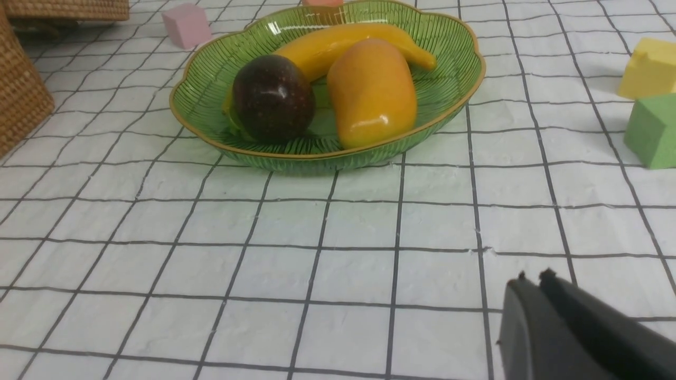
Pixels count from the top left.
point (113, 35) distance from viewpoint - 591 millimeters.
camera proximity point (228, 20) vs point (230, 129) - Point (230, 129).
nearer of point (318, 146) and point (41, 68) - Point (318, 146).
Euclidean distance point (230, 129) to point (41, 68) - 302 millimeters.
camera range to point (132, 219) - 336 millimeters.
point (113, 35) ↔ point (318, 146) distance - 380 millimeters.
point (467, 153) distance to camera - 347 millimeters.
